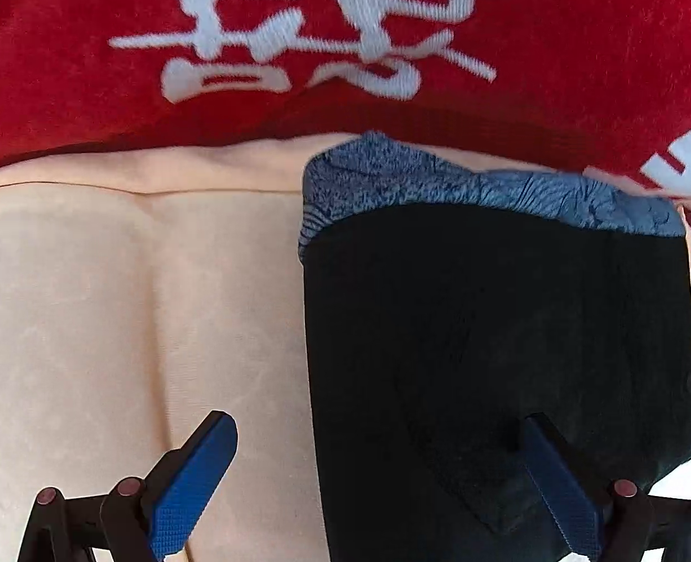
true distance pixel (216, 343) to the cream blanket at (96, 326) ... 0.077 m
distance pixel (342, 520) to pixel (136, 77) ... 0.208 m
the cream blanket at (96, 326) camera depth ... 0.159 m
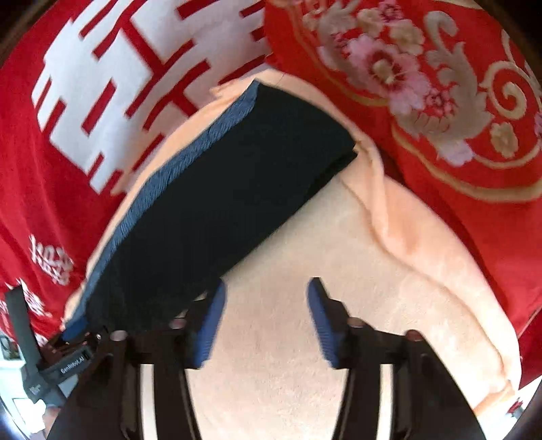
true distance pixel (150, 338) to pixel (129, 344) ... 0.010 m
pixel (129, 344) camera depth ... 0.063 m
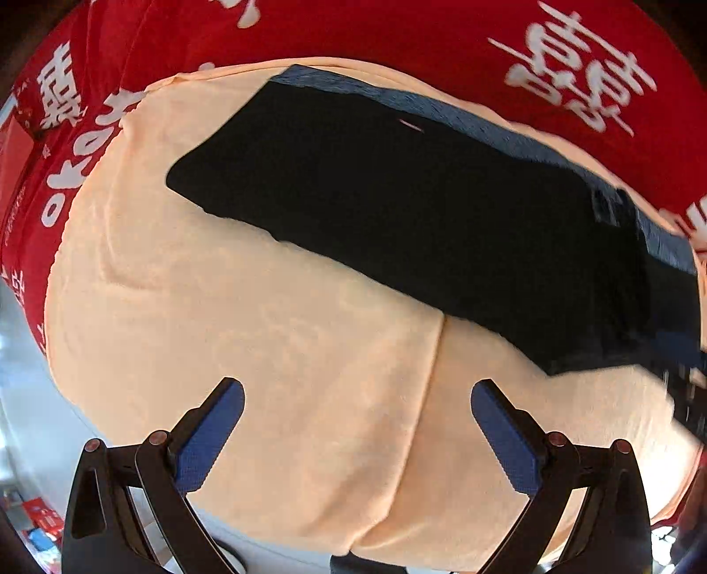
true distance the peach towel at (264, 343) to pixel (265, 350) ... 0.005 m
pixel (265, 350) camera depth ... 0.173 m
